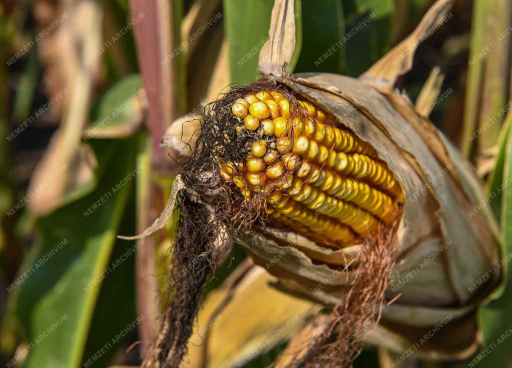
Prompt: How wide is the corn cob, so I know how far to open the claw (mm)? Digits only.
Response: 38

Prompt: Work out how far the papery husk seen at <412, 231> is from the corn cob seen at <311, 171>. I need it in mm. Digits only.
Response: 57

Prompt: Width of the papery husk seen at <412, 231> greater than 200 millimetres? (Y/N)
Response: N.

